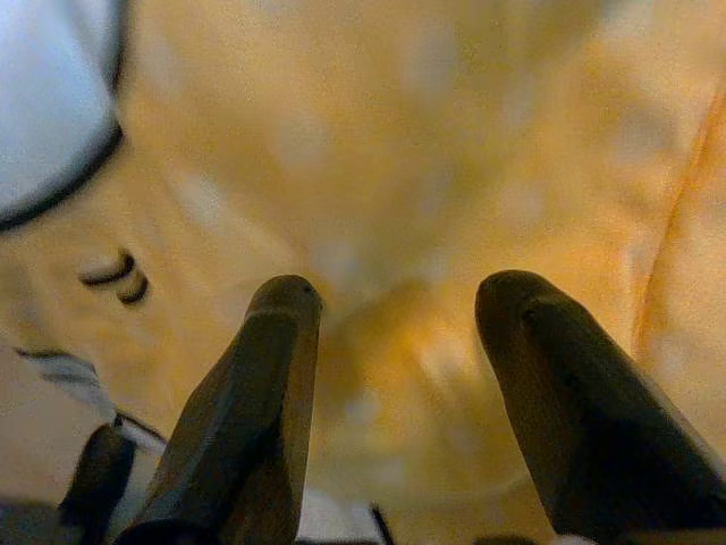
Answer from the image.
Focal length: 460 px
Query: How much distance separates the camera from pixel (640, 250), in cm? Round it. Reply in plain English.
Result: In camera coordinates, pixel (640, 250) has a depth of 11 centimetres.
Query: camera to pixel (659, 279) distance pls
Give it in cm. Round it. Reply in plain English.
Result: The depth of pixel (659, 279) is 11 centimetres.
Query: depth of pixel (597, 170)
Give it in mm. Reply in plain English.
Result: In camera coordinates, pixel (597, 170) has a depth of 109 millimetres.
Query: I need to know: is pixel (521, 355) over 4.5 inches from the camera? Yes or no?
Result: No
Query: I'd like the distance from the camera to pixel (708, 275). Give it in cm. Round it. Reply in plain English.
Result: Pixel (708, 275) appears at a camera distance of 11 centimetres.
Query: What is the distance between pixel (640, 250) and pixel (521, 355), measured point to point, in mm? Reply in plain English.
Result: Taking depth into account, pixel (640, 250) and pixel (521, 355) are 59 millimetres apart.
